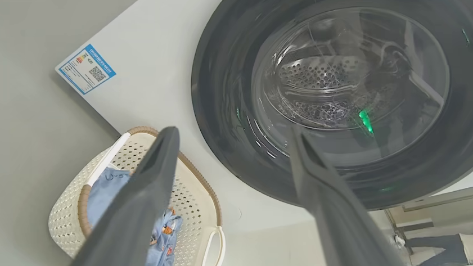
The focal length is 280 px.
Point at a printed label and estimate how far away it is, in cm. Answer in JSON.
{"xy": [86, 70], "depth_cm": 48.6}
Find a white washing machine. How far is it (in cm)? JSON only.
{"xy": [366, 21], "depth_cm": 39.0}
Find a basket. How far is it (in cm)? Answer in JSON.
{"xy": [194, 201], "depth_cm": 59.9}
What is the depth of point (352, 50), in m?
0.445
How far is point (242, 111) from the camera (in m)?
0.506
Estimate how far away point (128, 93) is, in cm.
50.1
